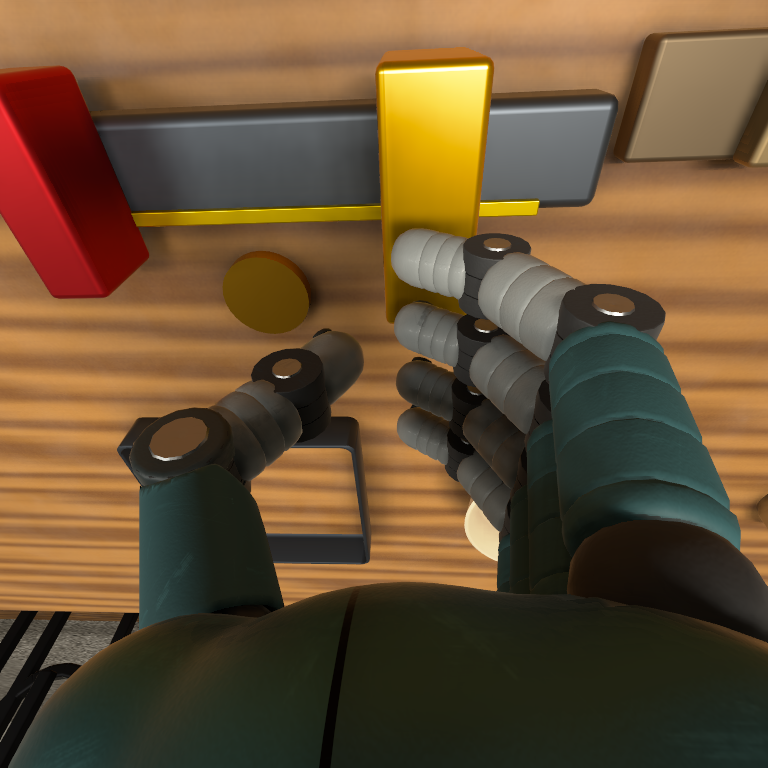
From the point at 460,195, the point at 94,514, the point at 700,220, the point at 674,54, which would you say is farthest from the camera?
the point at 94,514

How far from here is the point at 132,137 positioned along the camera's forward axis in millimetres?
204

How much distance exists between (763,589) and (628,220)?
257 millimetres

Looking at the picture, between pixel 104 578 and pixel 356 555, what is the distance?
1.270 feet

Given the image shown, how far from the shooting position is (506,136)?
19.8cm

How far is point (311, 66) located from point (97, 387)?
0.293 m

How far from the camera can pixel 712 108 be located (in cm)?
19.2

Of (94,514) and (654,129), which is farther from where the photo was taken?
(94,514)

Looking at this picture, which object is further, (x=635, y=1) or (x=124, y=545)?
(x=124, y=545)

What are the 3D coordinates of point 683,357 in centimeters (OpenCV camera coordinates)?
(21.9, -1.9, 30.6)

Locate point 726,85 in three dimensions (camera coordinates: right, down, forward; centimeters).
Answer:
(15.3, -13.3, 18.7)

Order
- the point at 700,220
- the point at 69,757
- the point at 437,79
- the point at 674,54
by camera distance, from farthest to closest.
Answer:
the point at 700,220 → the point at 674,54 → the point at 437,79 → the point at 69,757

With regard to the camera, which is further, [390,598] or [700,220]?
[700,220]

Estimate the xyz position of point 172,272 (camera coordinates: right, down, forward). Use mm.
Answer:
(-139, -73, 275)

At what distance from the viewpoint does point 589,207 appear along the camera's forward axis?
0.787 feet

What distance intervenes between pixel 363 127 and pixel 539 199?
0.095 m

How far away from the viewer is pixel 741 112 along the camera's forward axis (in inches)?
7.60

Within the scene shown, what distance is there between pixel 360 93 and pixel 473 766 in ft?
0.815

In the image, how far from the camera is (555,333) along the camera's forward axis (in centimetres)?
8.3

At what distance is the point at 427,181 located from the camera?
0.461ft

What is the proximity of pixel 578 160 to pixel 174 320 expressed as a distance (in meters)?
0.270

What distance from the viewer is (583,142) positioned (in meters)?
0.199

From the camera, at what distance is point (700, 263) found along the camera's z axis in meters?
0.259
